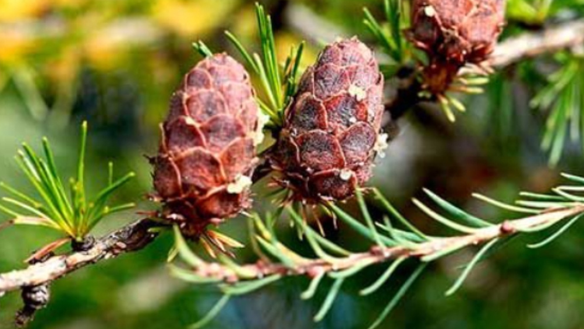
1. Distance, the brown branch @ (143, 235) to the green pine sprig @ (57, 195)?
1.8 cm
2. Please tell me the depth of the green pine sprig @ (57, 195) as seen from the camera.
28.5 cm
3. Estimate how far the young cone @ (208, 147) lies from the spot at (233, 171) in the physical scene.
0.6 cm
